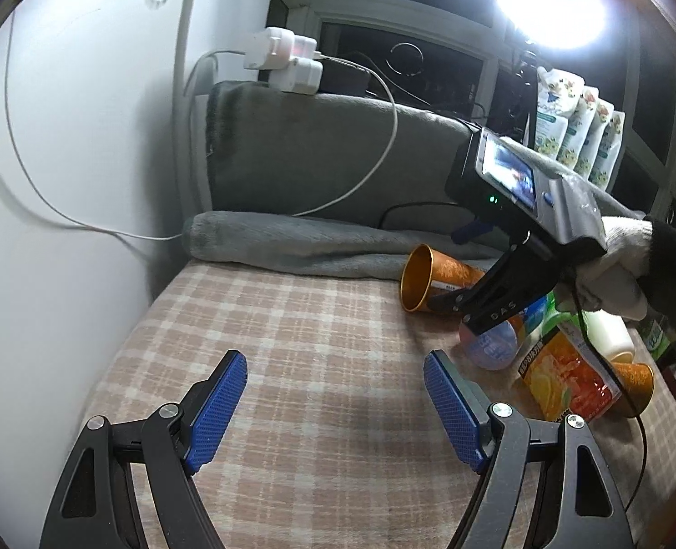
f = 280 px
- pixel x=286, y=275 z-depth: 31 cm
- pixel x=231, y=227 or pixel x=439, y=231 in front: Pixel x=231, y=227
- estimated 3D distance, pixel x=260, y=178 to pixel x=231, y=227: 7 cm
